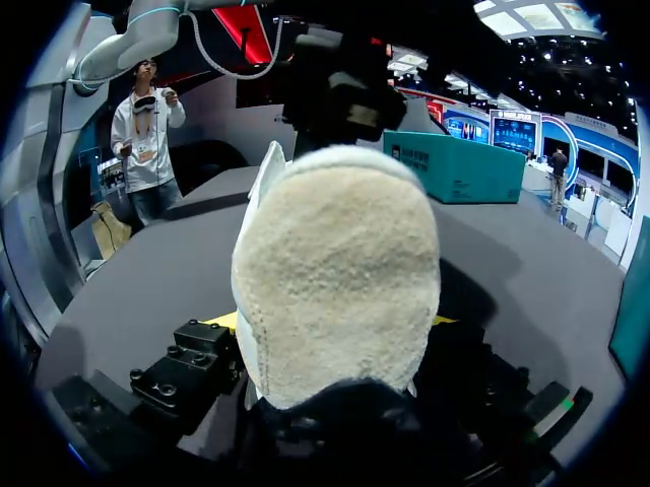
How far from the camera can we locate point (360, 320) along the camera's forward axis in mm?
51

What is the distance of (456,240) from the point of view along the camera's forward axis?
0.256 m

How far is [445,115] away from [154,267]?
18.690 ft

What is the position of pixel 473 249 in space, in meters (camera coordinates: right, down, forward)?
(0.188, 0.020, 0.235)

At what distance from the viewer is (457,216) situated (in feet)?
1.094

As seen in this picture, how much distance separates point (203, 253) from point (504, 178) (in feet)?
2.047

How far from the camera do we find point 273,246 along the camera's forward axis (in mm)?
51

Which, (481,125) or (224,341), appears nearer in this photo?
(224,341)

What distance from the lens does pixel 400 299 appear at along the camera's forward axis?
0.171ft

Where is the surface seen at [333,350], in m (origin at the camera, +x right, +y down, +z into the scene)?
(0.001, 0.031, 0.051)

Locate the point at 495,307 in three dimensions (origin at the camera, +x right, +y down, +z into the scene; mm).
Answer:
(148, 66, 142)

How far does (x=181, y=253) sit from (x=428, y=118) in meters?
0.841

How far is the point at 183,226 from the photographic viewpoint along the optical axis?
1.025ft

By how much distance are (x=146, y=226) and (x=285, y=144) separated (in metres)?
2.238

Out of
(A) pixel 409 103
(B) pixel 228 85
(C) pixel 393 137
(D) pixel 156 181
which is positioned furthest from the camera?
(B) pixel 228 85

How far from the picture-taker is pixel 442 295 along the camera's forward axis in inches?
6.62

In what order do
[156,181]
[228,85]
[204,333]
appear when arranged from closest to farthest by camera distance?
[204,333] < [156,181] < [228,85]

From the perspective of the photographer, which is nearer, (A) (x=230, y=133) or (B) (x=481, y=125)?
(A) (x=230, y=133)

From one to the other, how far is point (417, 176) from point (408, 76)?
5491mm

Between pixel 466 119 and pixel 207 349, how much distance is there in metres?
6.133

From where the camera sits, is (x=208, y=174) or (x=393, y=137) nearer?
(x=393, y=137)

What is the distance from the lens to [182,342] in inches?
2.45

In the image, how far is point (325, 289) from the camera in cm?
5.1
